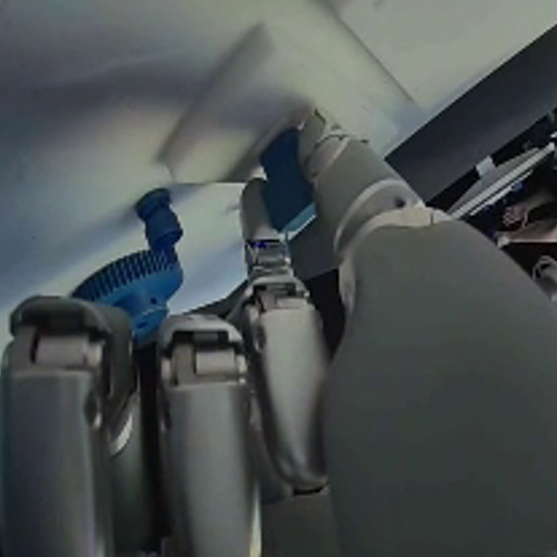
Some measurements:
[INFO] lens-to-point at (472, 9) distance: 0.109m
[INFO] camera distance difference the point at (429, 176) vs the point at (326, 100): 0.264m
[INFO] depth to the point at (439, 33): 0.116m
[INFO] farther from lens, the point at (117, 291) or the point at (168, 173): the point at (117, 291)
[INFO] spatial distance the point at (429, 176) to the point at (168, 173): 0.348m
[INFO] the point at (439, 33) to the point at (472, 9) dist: 0.015m
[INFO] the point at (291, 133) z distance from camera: 0.129m
